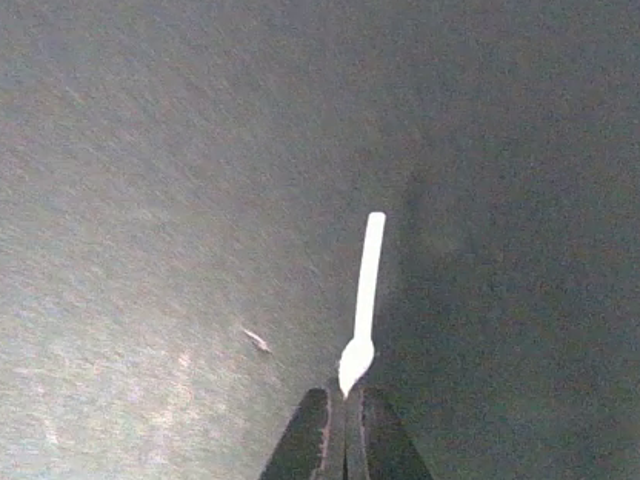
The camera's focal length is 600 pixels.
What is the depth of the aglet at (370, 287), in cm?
10.3
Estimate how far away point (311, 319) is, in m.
0.10
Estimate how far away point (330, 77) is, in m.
0.10
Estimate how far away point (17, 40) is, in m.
0.11
